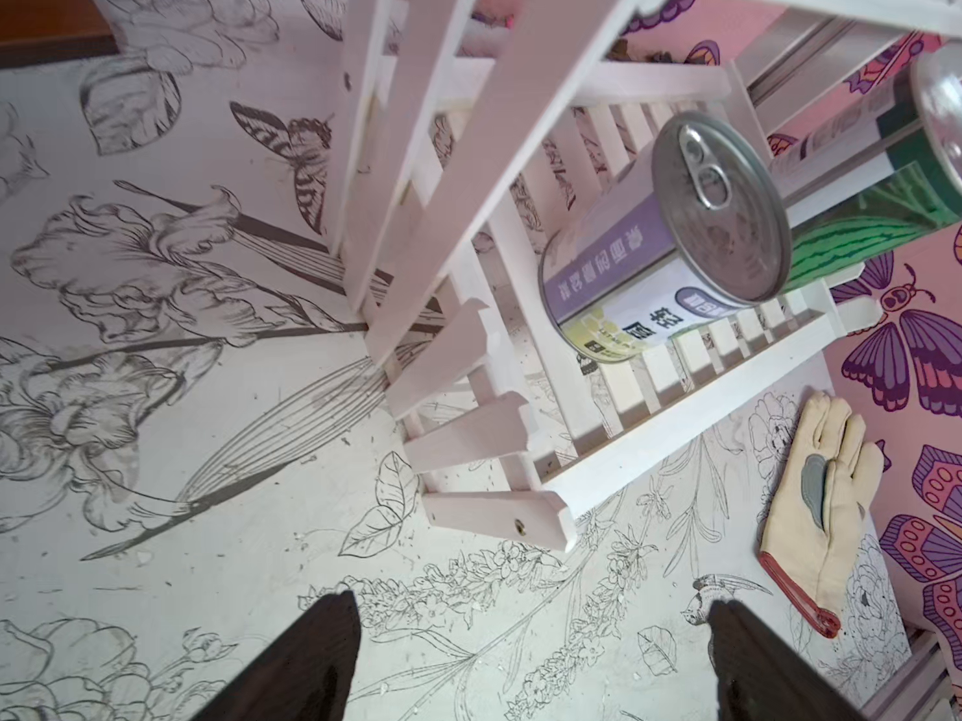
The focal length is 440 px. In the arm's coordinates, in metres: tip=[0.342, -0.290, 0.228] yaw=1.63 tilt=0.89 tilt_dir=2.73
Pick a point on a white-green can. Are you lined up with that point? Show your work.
White-green can: pixel (626, 290)
Spot straight below the gripper: (371, 552)
Gap right in the image ≈ 0.057 m
Gap up in the image ≈ 0.100 m
Image right, in the arm's axes = (cos(yaw), sin(yaw)) = (cos(1.63), sin(1.63)) = (-0.059, 0.998)
Image up, in the arm's axes = (-sin(yaw), cos(yaw)) = (-0.998, -0.059)
Move = gap right · image right + gap up · image up = 0.057 · (-0.059, 0.998) + 0.100 · (-0.998, -0.059) = (-0.103, 0.051) m
Target = tip + move = (0.342, -0.290) + (-0.103, 0.051) = (0.239, -0.239) m
Length of the move = √((-0.103)² + 0.051²) = 0.115 m
Lined up (within 0.02 m)? 0.115 ≥ 0.02, so no
